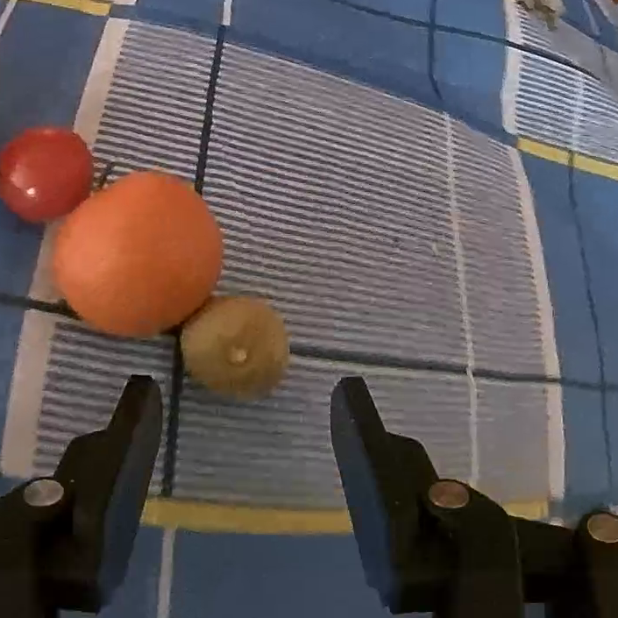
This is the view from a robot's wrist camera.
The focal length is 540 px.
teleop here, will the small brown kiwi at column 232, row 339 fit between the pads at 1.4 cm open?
no
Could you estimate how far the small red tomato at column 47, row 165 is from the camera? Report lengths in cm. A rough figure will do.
12 cm
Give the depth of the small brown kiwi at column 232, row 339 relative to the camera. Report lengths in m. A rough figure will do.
0.12 m
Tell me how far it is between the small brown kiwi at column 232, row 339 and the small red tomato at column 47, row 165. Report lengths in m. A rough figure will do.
0.06 m
